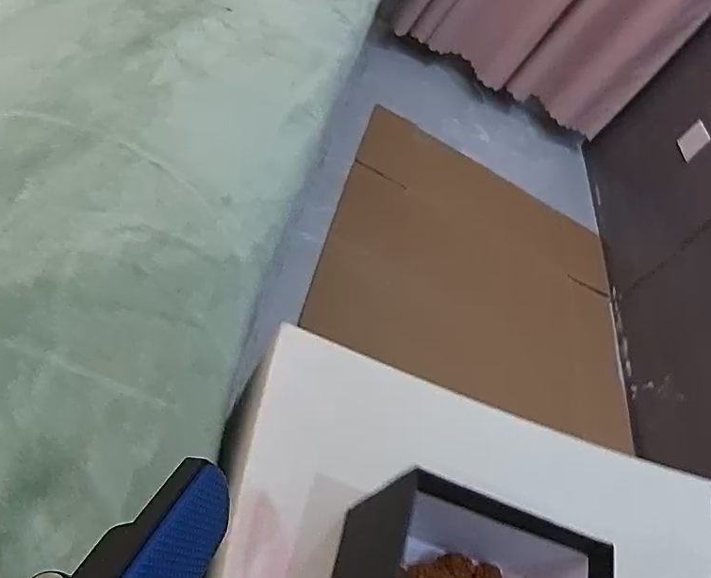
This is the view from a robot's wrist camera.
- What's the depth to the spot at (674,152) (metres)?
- 1.25 m
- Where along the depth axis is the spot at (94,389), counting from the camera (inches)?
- 9 in
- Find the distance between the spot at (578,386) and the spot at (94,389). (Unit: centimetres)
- 99 cm
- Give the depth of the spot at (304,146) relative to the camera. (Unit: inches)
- 15 in
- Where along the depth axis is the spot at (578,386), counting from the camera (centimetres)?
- 104 cm
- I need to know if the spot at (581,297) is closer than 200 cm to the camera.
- Yes
